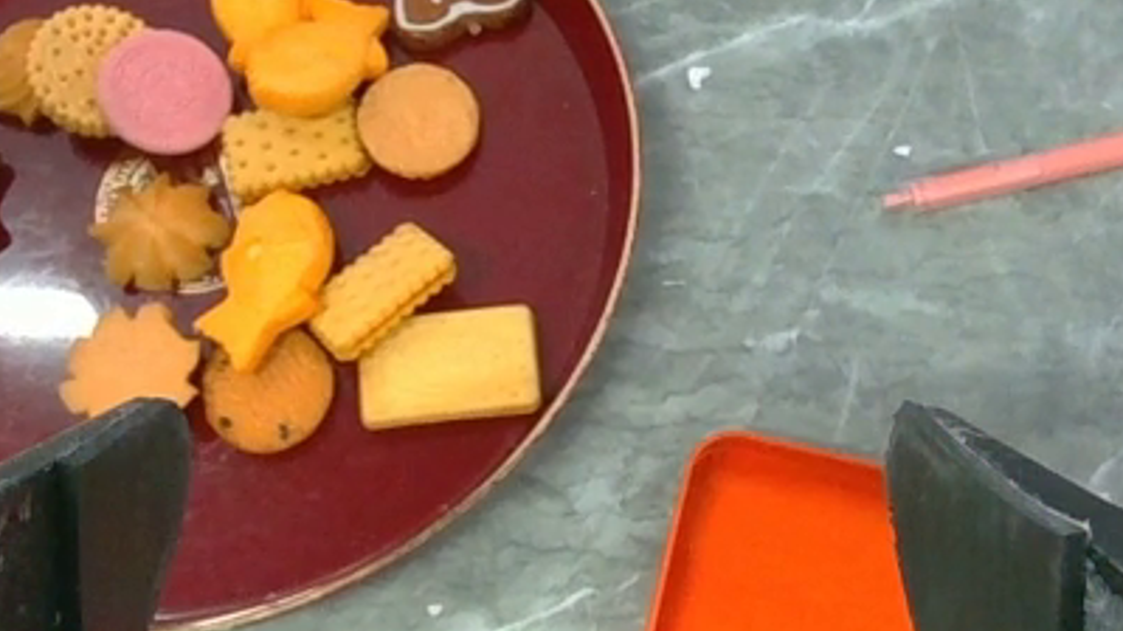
Input: If I tell someone standing where the camera is to look left of the ridged round biscuit at <74, 38> to find the yellow block at <448, 370>, is that correct advice? Format: JSON
Output: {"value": "no"}
Input: Would shifting the yellow block at <448, 370> to the right, in the camera's view, reduce its clearance from the pink round at <167, 94>? Format: JSON
Output: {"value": "no"}
Input: In standard image coordinates, where y grows downward, which of the ridged round biscuit at <74, 38> or the yellow block at <448, 370> has the smaller y value? Format: JSON
Output: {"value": "the ridged round biscuit"}
Input: Is the pink round at <167, 94> closer to the image's right edge than to its left edge? Format: JSON
Output: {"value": "no"}
